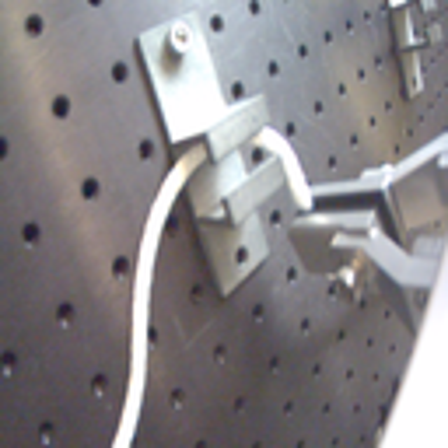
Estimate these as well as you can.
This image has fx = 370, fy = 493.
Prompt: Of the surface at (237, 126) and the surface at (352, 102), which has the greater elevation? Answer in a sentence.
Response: The one that's higher is the surface at (237, 126).

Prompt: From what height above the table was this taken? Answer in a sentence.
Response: The lens's height over the table is 5.1 inches.

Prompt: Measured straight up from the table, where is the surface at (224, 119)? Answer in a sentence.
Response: Relative to the table, the height of the surface at (224, 119) is 1.1 inches.

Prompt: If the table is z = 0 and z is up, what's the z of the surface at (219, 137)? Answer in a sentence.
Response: Measured up from the table, the surface at (219, 137) is at 1.1 inches.

